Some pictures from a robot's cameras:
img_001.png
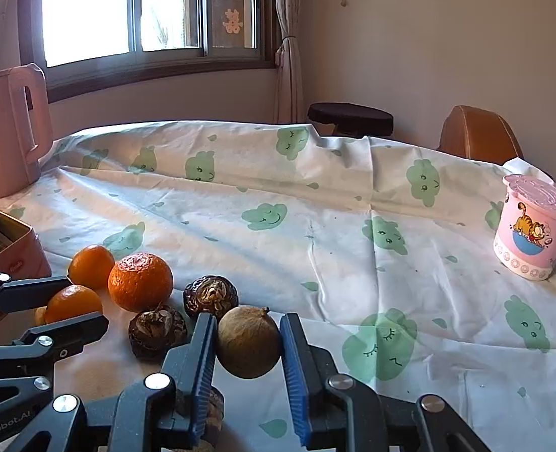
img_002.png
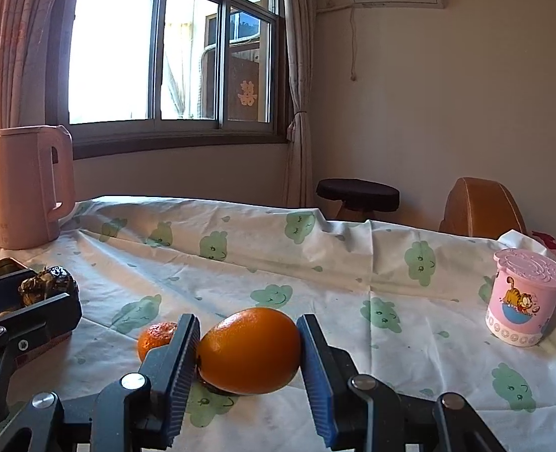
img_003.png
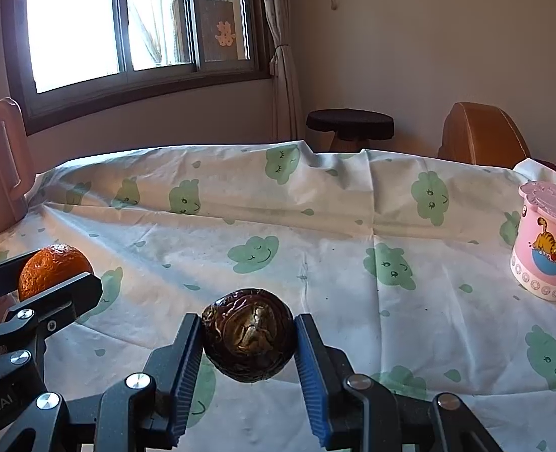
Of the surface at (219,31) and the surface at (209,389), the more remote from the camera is the surface at (219,31).
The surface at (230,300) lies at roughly 4.5 inches from the camera.
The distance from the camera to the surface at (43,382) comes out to 2.8 inches.
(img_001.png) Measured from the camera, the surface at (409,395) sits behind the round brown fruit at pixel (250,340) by 1.8 inches.
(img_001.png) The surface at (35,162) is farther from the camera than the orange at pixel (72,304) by 10.4 inches.
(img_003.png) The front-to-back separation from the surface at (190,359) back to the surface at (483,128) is 35.6 inches.
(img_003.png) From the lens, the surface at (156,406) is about 2.6 inches away.
